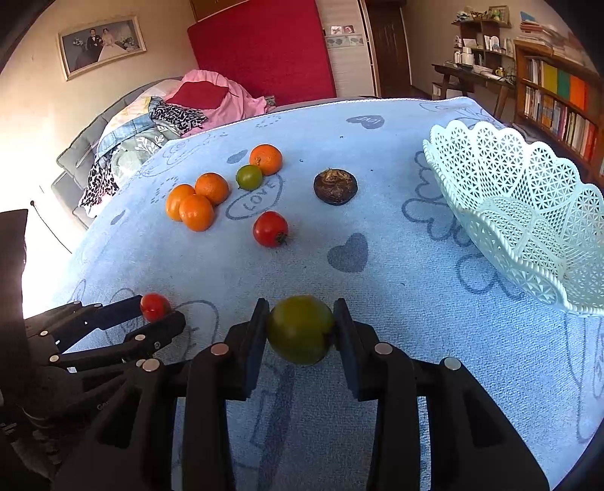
[request] Imagine walking toward the camera from a point far beyond both objects along its line of sight. Which would you reach first, the larger red tomato at [269, 229] or the green fruit at [301, 323]?
[reply] the larger red tomato
[request] If this photo were flipped upside down, would the green fruit at [301, 323] appear above the larger red tomato at [269, 229]?
[reply] yes
[request] If pixels are streamed from the bottom row upward, does the green fruit at [301, 323] arrive before the larger red tomato at [269, 229]?
[reply] yes
[request] If both were identical tools, which would look smaller to this wrist camera, the larger red tomato at [269, 229] or the green fruit at [301, 323]?
[reply] the larger red tomato
